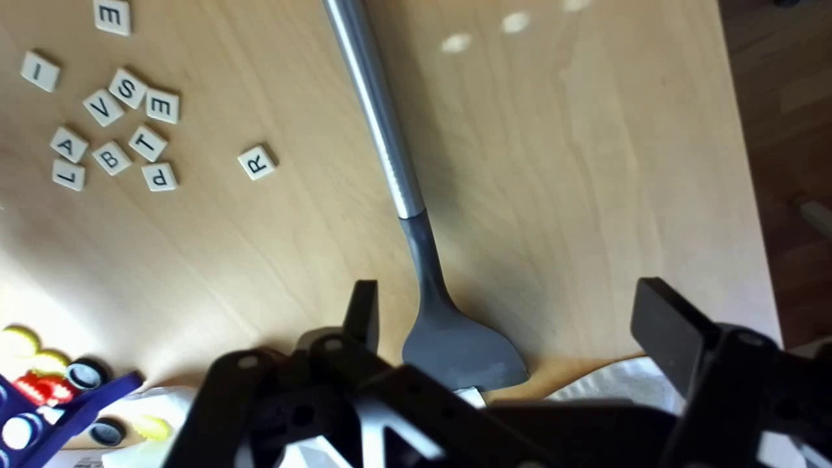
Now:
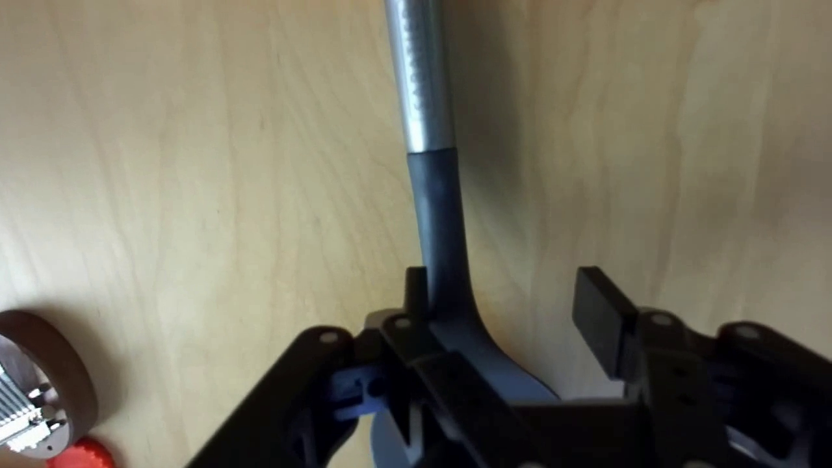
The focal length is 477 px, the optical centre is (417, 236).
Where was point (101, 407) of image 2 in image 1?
hidden
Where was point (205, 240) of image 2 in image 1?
[336, 283]
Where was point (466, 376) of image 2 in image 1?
on the gripper
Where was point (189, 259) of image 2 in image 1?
[331, 295]
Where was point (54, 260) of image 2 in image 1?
[263, 317]
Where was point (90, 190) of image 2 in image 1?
[267, 278]
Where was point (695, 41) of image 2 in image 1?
[564, 92]
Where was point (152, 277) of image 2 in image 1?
[316, 310]
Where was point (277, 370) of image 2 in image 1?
on the gripper
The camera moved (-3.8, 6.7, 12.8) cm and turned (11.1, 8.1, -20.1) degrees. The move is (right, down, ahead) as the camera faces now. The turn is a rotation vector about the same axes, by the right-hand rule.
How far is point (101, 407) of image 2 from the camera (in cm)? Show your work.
In image 1: hidden, so can't triangulate
Depth by eye: about 22.8 cm
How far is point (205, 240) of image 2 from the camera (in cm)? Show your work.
In image 1: (336, 283)
Lens distortion: small
Without the rotation = (336, 283) rotated by (-11.1, -8.1, 20.1) degrees = (233, 335)
Disparity in y = 335 - 240 = 95 px
Pixels from centre = 335 - 236 = 99 px
Depth = (focal length * move down - pixels from centre * move ahead) / disparity = (477 * 6.7 - 99 * 12.8) / 95 = (3195.9 - 1267.2) / 95 = 1928.7 / 95 = 20.3 cm
